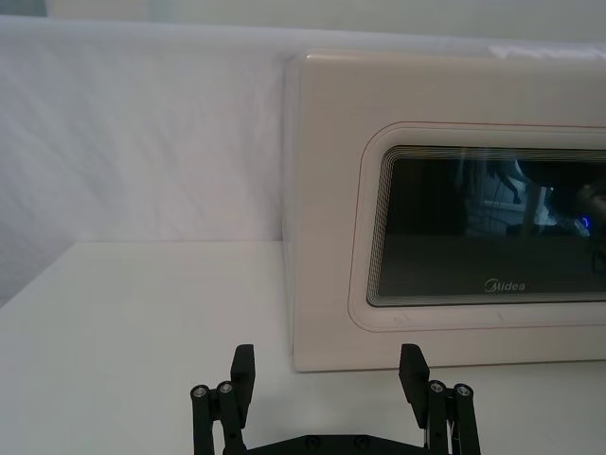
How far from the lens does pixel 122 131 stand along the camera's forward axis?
49.6 centimetres

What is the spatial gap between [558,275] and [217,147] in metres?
0.421

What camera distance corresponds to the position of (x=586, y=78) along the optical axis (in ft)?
0.749

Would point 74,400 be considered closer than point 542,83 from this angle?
No

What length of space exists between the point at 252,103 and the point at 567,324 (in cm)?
42.5

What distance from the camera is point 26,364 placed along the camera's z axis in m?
0.322

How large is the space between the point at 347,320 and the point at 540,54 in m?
0.473

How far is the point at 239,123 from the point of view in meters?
0.509

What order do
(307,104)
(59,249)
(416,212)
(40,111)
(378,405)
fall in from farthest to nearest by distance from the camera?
(59,249), (40,111), (378,405), (416,212), (307,104)

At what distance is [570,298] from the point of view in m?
0.305

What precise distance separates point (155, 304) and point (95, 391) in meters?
0.119

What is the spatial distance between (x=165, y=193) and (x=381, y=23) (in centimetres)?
42.3

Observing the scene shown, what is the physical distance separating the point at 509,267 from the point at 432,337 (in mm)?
82

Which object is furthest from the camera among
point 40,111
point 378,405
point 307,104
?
point 40,111

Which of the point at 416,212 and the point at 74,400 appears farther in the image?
the point at 74,400

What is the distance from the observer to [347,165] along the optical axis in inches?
9.38

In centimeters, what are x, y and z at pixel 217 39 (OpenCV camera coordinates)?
(-11.0, -23.2, 45.9)

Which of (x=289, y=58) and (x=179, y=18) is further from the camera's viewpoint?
(x=179, y=18)

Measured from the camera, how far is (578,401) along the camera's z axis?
298mm

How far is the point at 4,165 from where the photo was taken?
19.43 inches

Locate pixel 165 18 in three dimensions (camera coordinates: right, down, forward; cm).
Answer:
(-22.0, -32.5, 57.9)

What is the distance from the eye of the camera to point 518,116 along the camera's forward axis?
234 millimetres

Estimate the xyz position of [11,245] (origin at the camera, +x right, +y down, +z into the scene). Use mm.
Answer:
(-422, 25, 532)
